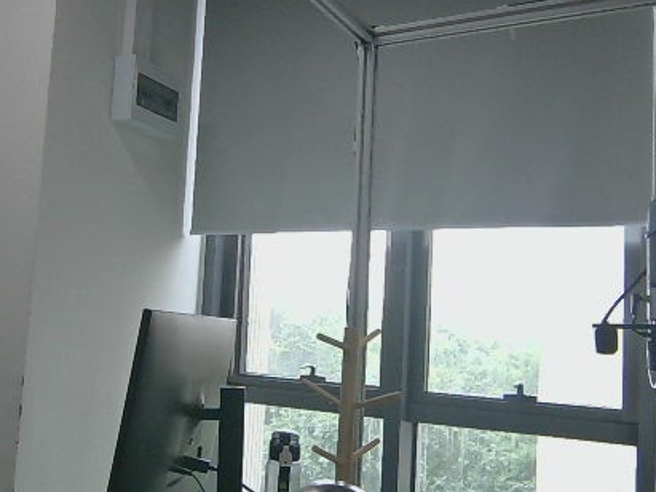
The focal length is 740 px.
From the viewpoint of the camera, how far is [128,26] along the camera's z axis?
8.783 ft

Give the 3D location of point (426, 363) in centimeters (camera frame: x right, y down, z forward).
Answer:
(36.8, 43.9, 279.5)

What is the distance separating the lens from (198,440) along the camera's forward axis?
4.142 feet

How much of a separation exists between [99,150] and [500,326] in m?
1.557

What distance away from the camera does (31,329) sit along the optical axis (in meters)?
2.257

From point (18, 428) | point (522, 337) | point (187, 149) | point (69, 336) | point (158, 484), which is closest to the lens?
point (158, 484)

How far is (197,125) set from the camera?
307.5cm

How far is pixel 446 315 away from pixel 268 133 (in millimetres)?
983

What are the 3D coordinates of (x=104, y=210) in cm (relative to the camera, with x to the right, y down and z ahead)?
(-78.7, -12.7, 257.7)

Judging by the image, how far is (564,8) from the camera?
137.8 centimetres

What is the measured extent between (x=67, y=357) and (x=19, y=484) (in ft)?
1.385

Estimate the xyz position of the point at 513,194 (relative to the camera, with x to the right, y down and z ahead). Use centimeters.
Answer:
(62.1, -17.4, 255.3)

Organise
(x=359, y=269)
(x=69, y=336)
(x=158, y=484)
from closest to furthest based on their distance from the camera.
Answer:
(x=158, y=484) → (x=359, y=269) → (x=69, y=336)

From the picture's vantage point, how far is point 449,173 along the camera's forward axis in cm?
265.0

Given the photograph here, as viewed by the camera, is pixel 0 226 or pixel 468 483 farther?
pixel 468 483

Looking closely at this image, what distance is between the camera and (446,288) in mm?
2816

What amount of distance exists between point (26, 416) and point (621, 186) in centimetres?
200.0

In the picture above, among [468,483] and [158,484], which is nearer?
[158,484]

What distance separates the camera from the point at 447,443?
2.753 meters

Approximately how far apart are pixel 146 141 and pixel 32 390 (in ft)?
3.380

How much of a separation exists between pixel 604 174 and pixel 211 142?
149.5 cm

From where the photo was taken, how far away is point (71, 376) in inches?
94.64
